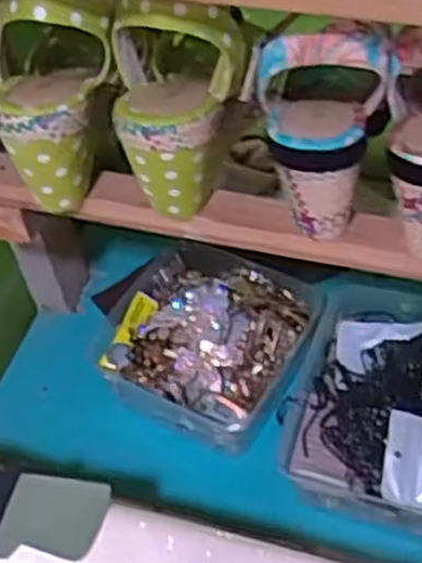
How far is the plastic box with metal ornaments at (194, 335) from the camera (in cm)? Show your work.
Endpoints: (103, 292), (286, 373)
Physical size ≈ 17.5 cm
Apparent size = √((286 − 103)² + (373 − 292)²) = 200 px
Focal length ≈ 860 px
Depth = focal length × physical size / apparent size = 860 × 17.5 / 200 = 75.2 cm
